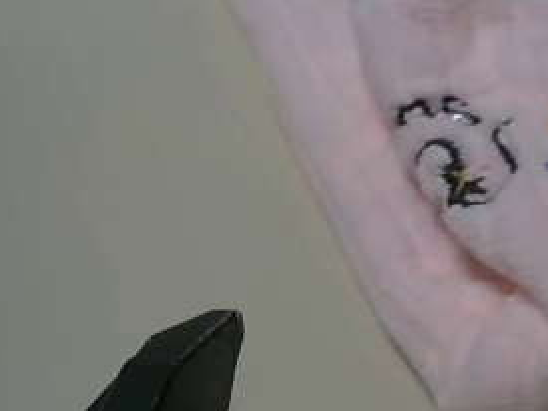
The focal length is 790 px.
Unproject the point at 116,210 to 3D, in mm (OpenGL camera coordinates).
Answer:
(-41, -2, -215)

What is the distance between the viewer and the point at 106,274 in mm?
199

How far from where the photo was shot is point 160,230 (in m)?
0.209

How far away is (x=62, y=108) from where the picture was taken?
24.4cm

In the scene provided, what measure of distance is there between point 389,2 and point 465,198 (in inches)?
2.91

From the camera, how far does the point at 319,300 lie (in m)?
0.192

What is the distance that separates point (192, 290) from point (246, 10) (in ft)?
0.396

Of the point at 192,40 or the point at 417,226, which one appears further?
the point at 192,40

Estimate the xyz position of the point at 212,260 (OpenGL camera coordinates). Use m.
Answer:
(-0.015, -0.014, -0.202)

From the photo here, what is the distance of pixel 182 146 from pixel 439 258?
0.085 meters

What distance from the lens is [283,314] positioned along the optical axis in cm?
19.0

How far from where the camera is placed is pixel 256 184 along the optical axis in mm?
221

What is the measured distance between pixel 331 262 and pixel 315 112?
0.172ft

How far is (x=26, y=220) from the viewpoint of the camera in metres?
0.212

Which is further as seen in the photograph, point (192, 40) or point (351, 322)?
point (192, 40)

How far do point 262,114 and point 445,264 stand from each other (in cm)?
8.3

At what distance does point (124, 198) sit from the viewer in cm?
21.8

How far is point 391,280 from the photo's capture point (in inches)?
7.45

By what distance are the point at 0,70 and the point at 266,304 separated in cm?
12.2

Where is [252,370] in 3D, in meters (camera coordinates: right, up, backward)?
(-0.005, -0.038, -0.179)
